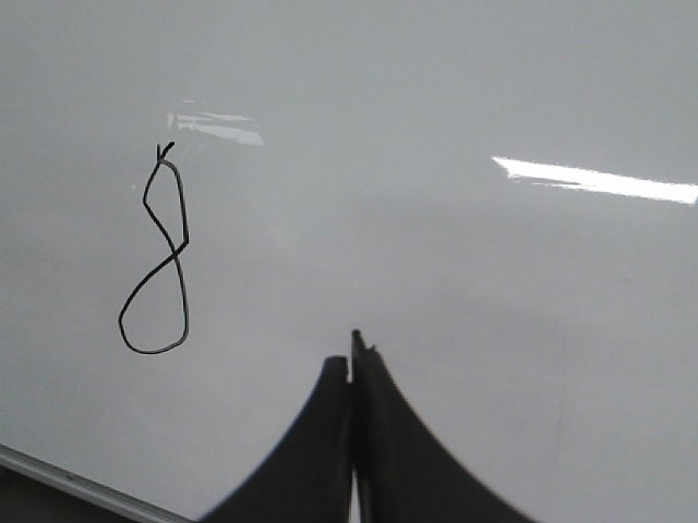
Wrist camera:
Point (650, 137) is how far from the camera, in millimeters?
294

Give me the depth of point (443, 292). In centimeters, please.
33.6

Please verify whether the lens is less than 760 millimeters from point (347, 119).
yes

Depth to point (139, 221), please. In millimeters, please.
416

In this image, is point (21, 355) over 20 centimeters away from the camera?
yes

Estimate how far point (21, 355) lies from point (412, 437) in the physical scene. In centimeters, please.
48.5

